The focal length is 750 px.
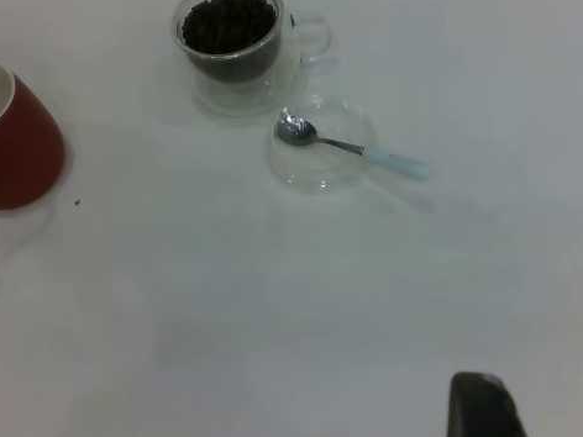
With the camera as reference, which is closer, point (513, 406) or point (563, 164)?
point (513, 406)

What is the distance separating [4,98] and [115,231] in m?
0.13

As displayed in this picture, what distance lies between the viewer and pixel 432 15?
0.64m

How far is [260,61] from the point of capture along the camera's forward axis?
1.902 ft

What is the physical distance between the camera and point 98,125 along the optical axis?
0.62m

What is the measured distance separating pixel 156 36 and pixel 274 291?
0.28m

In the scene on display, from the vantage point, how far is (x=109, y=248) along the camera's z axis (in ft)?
1.83

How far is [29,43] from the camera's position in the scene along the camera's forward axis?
68.5 cm

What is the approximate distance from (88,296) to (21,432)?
0.10m

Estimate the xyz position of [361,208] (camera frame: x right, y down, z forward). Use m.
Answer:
(0.051, -0.008, 0.550)

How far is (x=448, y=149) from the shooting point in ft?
1.86

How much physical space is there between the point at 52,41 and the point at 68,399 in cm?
33.8

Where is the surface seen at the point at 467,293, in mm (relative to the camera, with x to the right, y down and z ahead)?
(118, 50, 504)

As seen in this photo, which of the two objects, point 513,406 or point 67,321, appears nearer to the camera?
point 513,406

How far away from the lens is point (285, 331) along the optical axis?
0.51m

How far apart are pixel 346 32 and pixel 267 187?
0.17m

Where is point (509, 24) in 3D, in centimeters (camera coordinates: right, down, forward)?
(18.1, -16.2, 62.5)

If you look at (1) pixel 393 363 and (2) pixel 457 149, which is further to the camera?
(2) pixel 457 149

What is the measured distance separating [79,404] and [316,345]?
0.526 ft

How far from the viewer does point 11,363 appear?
52.1cm

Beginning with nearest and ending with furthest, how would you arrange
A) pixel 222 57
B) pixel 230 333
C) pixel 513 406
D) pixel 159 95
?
pixel 513 406, pixel 230 333, pixel 222 57, pixel 159 95

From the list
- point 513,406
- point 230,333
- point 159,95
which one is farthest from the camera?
point 159,95

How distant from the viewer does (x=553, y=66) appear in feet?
1.95
